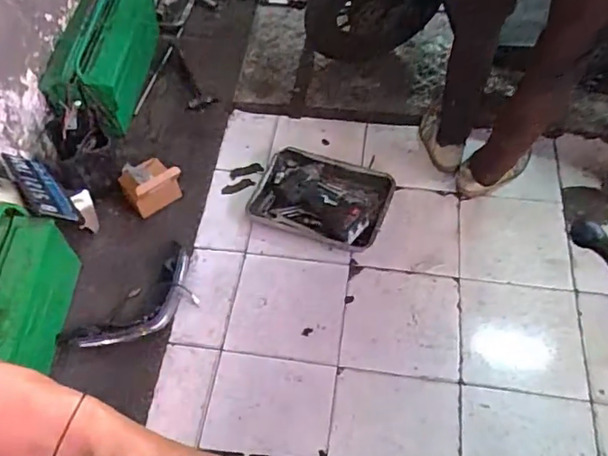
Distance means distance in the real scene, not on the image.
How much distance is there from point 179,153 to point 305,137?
428 millimetres

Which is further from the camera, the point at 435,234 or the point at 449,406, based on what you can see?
the point at 435,234

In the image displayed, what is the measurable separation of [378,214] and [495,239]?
0.330 meters

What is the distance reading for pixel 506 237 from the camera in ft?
4.940

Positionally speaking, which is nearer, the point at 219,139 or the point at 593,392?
the point at 593,392

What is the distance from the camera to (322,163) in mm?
1631

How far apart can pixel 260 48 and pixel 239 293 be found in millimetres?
992

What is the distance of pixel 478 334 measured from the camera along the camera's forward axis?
134.7cm

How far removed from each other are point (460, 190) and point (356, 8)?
0.675 m

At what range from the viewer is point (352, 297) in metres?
1.427

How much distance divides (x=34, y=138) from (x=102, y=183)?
270 mm

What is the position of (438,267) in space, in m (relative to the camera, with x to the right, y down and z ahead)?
(0.365, 0.109, 1.465)

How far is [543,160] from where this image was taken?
1620 mm

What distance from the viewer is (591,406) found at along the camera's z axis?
1.251 metres

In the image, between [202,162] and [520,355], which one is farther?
[202,162]

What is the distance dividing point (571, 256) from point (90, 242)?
1338mm

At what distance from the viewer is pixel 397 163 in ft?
5.549

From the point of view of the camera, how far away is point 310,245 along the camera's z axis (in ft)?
4.939

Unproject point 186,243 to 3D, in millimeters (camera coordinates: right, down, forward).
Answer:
(-339, 44, 1535)

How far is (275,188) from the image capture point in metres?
1.582

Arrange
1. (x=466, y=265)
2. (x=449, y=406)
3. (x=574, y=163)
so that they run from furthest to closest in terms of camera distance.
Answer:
(x=574, y=163) > (x=466, y=265) > (x=449, y=406)

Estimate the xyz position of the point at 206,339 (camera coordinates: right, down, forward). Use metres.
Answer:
(-0.253, 0.287, 1.370)

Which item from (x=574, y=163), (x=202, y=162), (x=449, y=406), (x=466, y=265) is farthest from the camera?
(x=202, y=162)
